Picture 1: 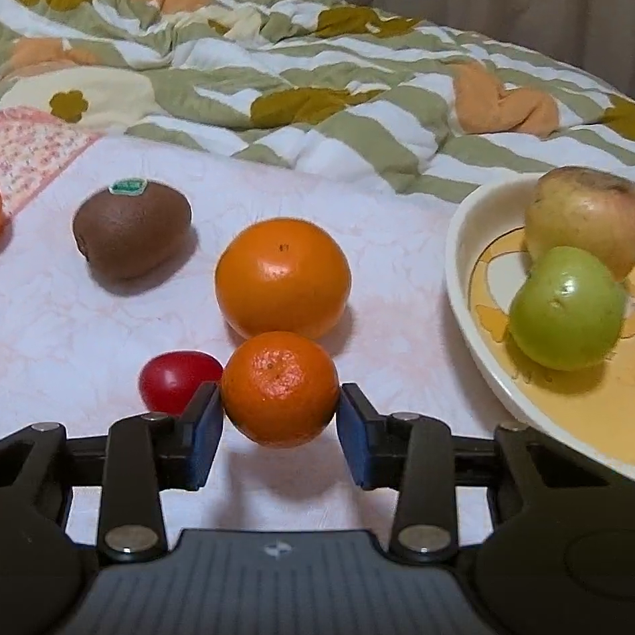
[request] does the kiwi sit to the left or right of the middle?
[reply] left
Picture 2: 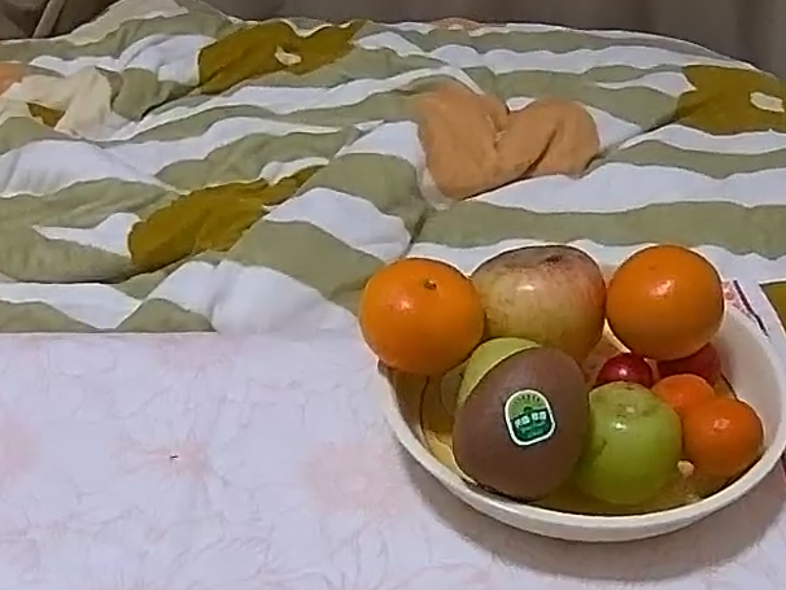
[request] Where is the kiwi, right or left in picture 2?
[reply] right
